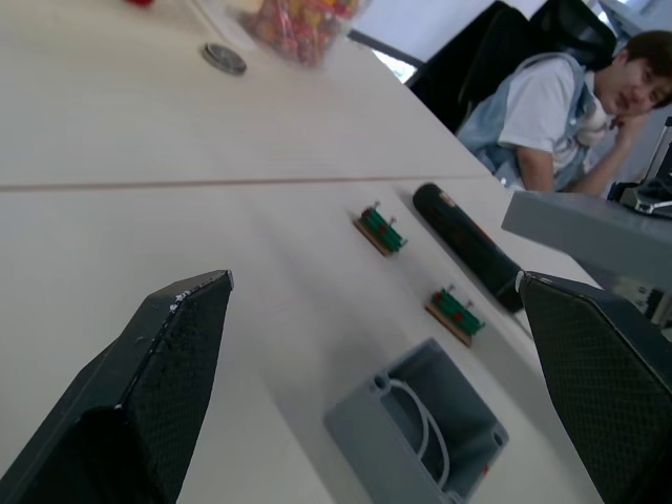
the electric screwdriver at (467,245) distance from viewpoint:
426 mm
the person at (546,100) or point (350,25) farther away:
the person at (546,100)
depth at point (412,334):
314 mm
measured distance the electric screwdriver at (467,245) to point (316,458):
283 mm
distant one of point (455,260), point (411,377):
point (455,260)
